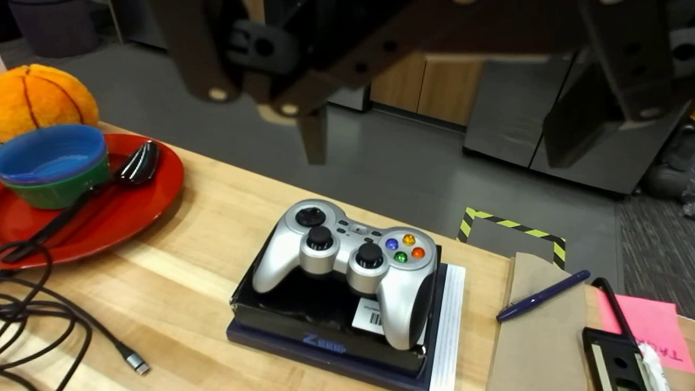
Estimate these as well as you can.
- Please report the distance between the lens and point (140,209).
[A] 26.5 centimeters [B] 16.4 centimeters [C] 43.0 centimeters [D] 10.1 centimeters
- C
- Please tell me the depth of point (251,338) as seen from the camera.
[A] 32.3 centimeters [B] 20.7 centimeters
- A
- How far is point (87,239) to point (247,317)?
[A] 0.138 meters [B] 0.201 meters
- B
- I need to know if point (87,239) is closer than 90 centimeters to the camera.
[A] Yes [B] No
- A
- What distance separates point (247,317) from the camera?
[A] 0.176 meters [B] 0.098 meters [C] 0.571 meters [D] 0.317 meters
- D
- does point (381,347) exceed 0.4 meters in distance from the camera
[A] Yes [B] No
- B
